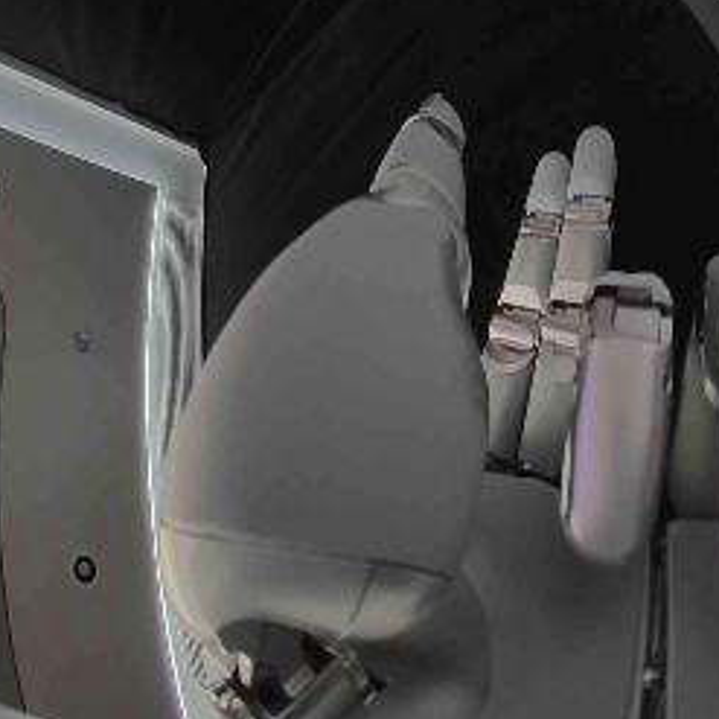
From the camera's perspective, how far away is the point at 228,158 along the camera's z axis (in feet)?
3.380

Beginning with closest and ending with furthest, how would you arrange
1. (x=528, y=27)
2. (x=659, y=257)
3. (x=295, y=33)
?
(x=659, y=257) → (x=528, y=27) → (x=295, y=33)

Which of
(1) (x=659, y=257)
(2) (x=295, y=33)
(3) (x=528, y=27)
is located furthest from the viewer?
(2) (x=295, y=33)

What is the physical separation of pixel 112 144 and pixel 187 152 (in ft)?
0.855

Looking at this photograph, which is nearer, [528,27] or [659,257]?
[659,257]

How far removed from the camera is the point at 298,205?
2.201 feet

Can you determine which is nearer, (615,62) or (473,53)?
(615,62)

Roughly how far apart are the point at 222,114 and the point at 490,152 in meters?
1.040

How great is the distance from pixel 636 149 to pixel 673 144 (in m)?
0.031

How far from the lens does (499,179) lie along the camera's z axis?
34.2 centimetres

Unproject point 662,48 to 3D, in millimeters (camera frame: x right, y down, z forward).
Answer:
(223, -178, 199)

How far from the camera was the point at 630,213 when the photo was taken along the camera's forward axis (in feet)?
0.793

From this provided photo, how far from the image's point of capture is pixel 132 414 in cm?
115.3

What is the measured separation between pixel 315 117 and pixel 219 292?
22.46 inches

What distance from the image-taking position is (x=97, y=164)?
107.0 centimetres

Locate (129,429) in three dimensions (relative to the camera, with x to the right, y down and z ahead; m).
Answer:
(-0.696, 0.195, 1.147)

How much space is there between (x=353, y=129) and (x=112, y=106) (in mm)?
1064

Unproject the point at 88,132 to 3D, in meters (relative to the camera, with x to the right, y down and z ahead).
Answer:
(-0.883, -0.503, 1.043)

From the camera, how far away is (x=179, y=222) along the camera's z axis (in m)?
1.230

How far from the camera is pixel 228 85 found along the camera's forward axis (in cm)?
100.7

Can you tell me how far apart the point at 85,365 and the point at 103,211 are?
0.367 m

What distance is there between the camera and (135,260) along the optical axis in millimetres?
1155

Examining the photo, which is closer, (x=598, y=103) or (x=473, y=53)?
(x=598, y=103)
